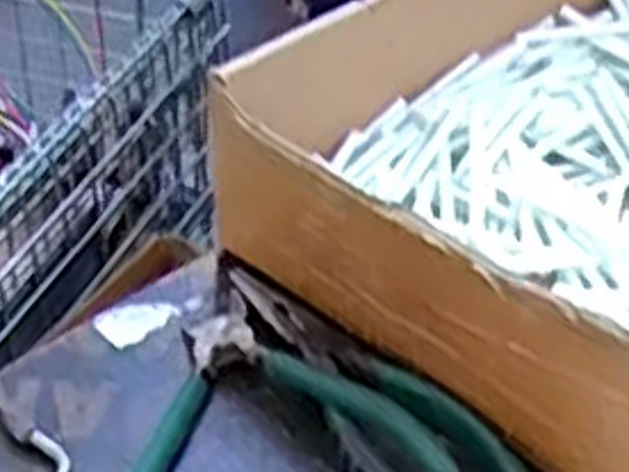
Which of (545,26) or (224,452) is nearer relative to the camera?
(224,452)

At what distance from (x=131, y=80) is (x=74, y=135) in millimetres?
95

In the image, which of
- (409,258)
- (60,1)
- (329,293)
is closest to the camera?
(409,258)

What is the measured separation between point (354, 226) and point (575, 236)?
0.128 m

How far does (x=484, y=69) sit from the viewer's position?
0.650 m

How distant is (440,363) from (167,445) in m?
0.110

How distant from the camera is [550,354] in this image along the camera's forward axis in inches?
17.43

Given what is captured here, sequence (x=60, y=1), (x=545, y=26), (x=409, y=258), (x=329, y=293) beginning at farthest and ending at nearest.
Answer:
(x=60, y=1)
(x=545, y=26)
(x=329, y=293)
(x=409, y=258)

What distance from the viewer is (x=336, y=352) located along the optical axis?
20.53 inches

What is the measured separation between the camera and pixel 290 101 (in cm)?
57.9

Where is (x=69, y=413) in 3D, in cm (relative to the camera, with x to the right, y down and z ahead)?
(-9.8, 7.1, 51.2)

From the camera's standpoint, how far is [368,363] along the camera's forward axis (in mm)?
521

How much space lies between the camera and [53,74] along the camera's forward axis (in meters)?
1.363

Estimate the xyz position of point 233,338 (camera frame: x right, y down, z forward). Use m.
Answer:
(-0.033, 0.042, 0.529)

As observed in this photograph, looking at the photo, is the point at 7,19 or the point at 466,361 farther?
the point at 7,19

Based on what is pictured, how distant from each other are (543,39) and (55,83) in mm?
793

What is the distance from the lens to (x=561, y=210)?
23.38 inches

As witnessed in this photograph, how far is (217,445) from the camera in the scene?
500 mm

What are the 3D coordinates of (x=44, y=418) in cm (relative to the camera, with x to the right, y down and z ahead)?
(-10.7, 7.2, 50.7)

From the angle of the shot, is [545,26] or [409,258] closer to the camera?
[409,258]

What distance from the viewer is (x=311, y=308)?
0.552 metres

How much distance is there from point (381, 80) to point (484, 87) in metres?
0.056

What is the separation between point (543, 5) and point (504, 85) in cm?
6.6
